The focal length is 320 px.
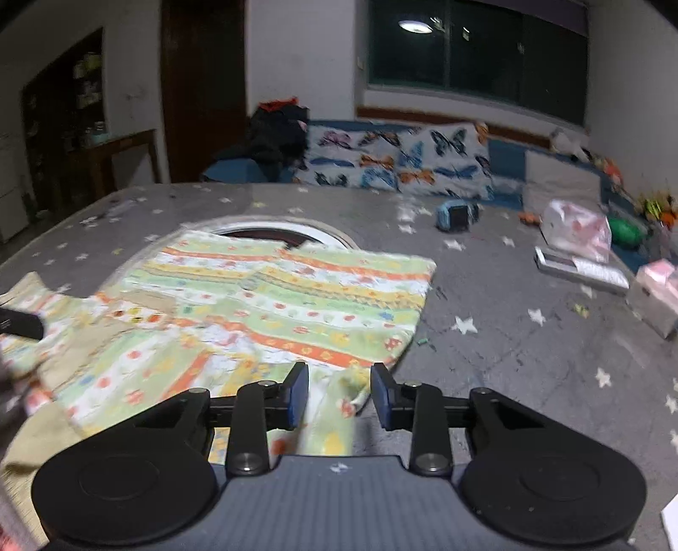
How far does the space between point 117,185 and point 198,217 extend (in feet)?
10.159

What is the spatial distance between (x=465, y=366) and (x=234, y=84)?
260.0 centimetres

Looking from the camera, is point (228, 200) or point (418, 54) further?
point (418, 54)

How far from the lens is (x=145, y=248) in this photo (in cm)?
39.1

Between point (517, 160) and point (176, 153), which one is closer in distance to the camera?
point (517, 160)

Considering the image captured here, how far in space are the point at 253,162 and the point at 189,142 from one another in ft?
4.330

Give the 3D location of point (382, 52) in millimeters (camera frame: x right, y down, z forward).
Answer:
(371, -2066, 2110)

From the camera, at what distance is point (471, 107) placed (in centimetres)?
202.7

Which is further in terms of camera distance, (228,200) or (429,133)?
(429,133)

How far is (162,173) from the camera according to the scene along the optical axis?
244.4 cm

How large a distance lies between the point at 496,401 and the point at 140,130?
10.586 ft

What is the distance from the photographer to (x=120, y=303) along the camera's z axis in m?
0.275

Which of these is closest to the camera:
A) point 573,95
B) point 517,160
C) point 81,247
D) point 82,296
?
point 82,296

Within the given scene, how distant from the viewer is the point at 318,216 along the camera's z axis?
18.59 inches

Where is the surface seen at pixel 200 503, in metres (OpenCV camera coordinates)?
(-0.024, 0.036, 0.041)

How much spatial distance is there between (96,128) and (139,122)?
0.469 metres

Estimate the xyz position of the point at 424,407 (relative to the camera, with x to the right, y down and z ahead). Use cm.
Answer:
(2.4, 3.1, 8.1)

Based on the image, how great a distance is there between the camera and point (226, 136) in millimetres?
2225

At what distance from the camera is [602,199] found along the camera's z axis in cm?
147.7

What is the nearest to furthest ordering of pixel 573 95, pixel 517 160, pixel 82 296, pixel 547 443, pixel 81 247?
pixel 547 443
pixel 82 296
pixel 81 247
pixel 517 160
pixel 573 95

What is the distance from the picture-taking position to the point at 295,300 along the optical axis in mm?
297

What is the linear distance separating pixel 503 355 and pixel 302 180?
1.735 metres

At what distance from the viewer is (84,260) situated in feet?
1.218
